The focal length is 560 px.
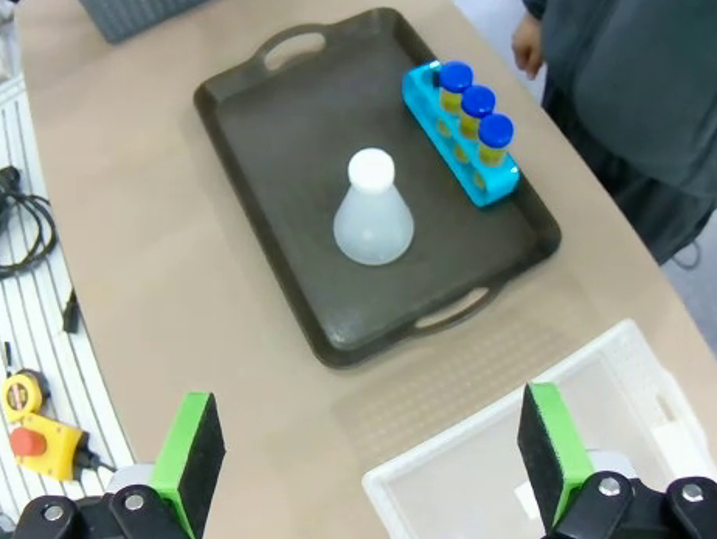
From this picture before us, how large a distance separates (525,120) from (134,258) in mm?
490

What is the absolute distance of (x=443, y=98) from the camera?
0.576 m

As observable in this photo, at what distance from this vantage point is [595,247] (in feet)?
1.932

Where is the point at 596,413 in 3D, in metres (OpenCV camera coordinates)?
(0.241, 0.149, 0.526)

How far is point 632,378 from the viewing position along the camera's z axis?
50.5cm

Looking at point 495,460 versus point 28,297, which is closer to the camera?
point 495,460

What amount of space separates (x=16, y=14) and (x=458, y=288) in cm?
84.0

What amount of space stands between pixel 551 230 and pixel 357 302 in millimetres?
218

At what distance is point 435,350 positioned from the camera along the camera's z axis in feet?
1.845

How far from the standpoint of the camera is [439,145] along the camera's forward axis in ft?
2.036

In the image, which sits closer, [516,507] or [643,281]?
[516,507]

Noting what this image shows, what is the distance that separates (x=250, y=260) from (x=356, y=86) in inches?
9.87

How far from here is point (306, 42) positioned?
2.283 feet

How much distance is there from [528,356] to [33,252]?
70.2cm

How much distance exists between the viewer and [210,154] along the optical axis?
65.0 cm

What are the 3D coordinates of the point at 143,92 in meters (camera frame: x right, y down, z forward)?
(-0.286, -0.232, 0.687)

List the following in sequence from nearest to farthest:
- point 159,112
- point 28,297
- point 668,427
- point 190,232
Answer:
point 668,427, point 190,232, point 159,112, point 28,297

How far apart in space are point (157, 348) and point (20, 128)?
568 millimetres

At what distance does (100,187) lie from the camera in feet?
2.112

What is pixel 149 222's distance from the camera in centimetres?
62.3

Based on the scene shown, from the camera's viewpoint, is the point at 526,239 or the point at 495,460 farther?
the point at 526,239

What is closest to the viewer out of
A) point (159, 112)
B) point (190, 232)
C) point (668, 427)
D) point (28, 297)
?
point (668, 427)

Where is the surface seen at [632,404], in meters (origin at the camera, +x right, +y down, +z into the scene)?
(0.280, 0.141, 0.522)
